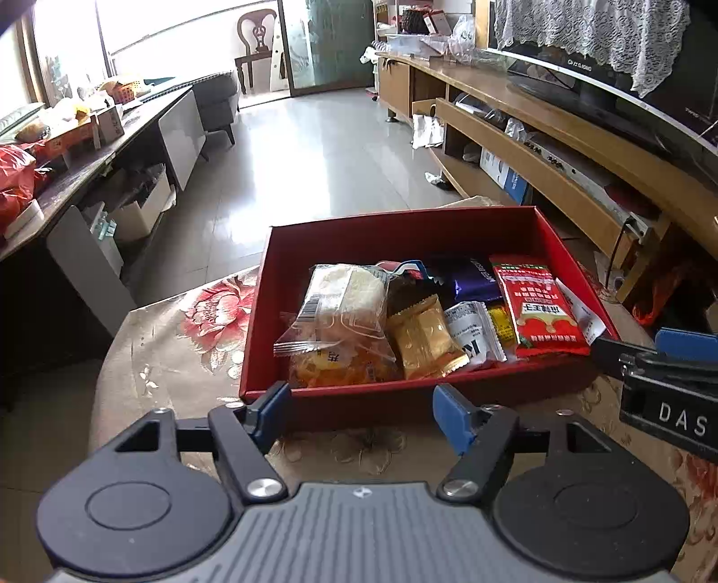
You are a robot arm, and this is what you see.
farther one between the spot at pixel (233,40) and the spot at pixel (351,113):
the spot at pixel (233,40)
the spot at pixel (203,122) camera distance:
125.8 centimeters
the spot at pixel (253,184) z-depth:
110.5 centimeters
